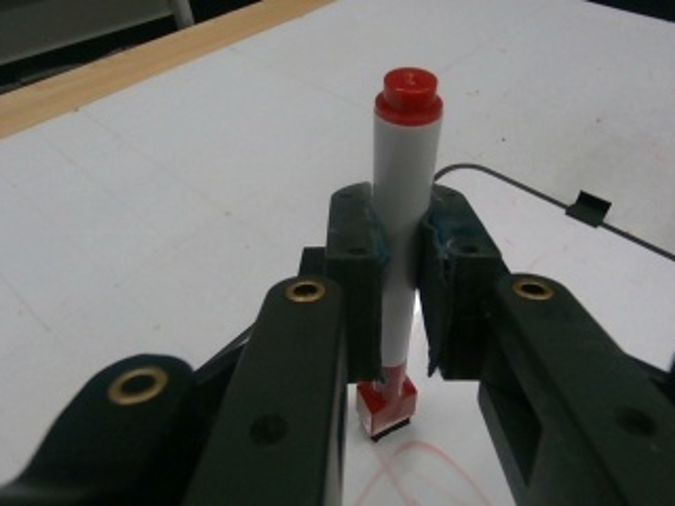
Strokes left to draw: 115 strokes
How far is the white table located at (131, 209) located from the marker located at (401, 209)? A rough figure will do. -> Straight line: 183 mm.
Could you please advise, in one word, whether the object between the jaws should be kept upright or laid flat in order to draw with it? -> Upright
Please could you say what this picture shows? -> It shows a dark gripper holding a white and red marker above a white surface with faint red lines on it.
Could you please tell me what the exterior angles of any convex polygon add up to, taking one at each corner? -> They add up to 360 degrees.
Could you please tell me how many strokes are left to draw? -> 115 strokes
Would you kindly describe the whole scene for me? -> A dark gripper holds a white and red marker upright over a white surface, with its tip end pointing down. Faint red curved lines are drawn on the surface near the bottom. A thin dark cable with a black tab on it runs across the right side, and a wooden edge is visible at the upper left.
